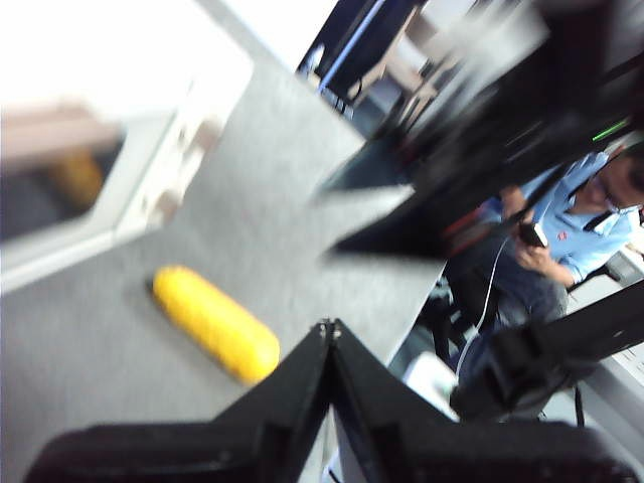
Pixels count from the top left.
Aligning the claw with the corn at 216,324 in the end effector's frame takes 10.0 centimeters left and 13.6 centimeters down.
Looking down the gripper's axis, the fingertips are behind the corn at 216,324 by 24.4 centimeters.
